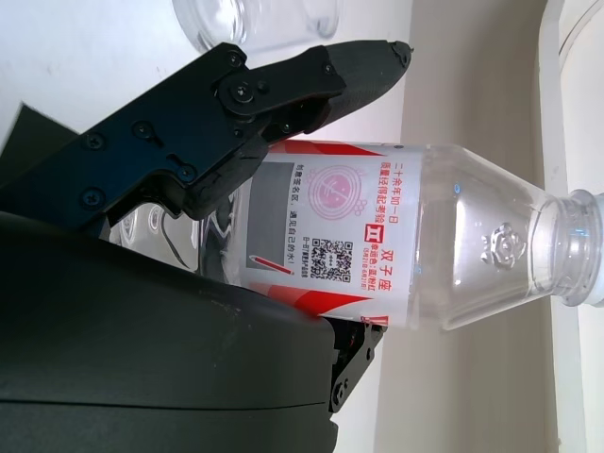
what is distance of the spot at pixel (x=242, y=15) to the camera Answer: 0.270 metres.
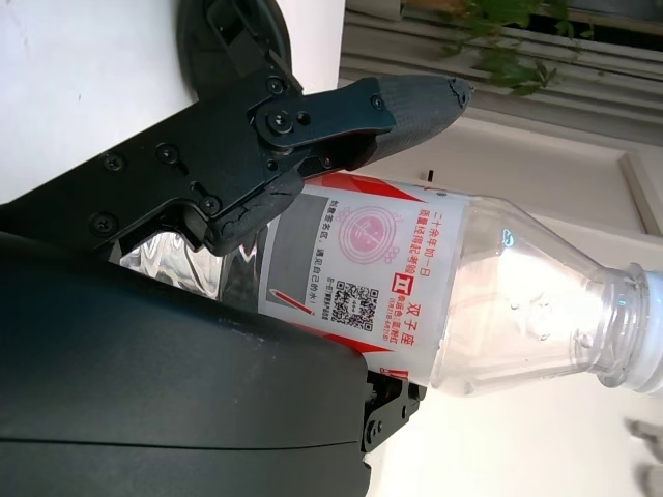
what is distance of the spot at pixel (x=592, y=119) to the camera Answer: 1.837 metres.
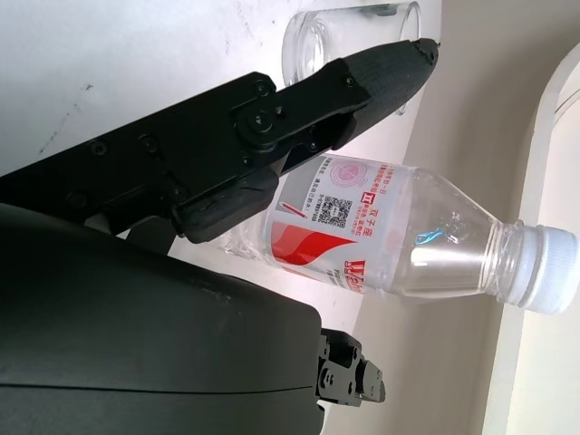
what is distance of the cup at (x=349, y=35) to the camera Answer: 0.232 metres.
